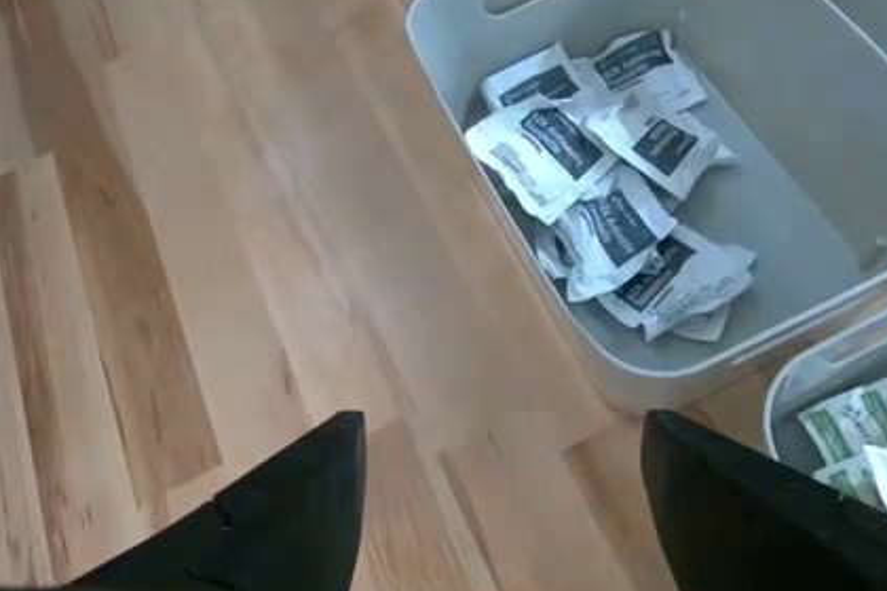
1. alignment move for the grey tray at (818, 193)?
Right: 0.15 m; up: 0.00 m.
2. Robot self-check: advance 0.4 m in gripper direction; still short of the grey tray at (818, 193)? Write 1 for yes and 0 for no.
0
